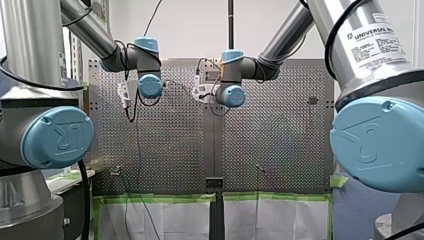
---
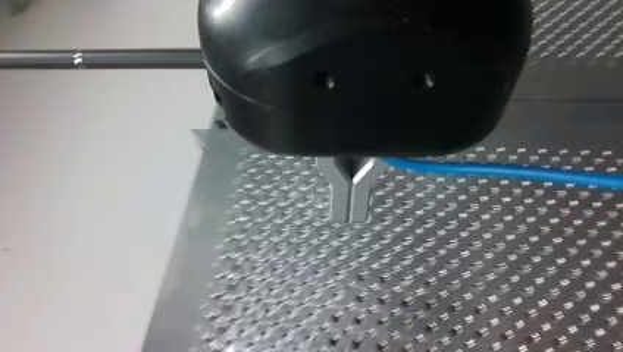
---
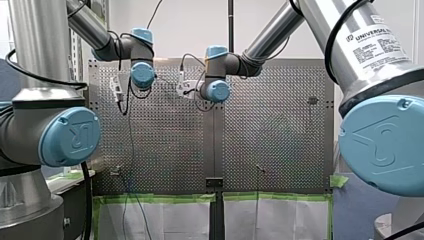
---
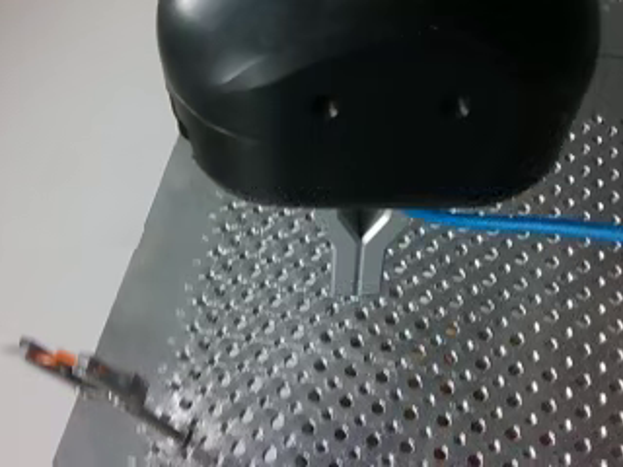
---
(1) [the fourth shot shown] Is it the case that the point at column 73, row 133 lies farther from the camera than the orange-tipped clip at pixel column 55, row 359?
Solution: Yes.
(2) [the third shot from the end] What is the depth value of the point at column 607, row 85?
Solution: Depth: 483 mm.
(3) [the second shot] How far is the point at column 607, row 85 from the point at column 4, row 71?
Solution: That's roughly 817 mm.
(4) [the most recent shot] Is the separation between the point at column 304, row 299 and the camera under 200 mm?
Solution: No.
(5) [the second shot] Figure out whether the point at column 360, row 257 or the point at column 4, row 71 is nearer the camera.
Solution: I'd say the point at column 360, row 257.
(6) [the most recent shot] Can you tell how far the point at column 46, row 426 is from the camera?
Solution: I'd estimate 378 mm.
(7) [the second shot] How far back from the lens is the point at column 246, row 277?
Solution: Roughly 423 mm.
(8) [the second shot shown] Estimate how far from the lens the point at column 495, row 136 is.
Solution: About 469 mm from the camera.
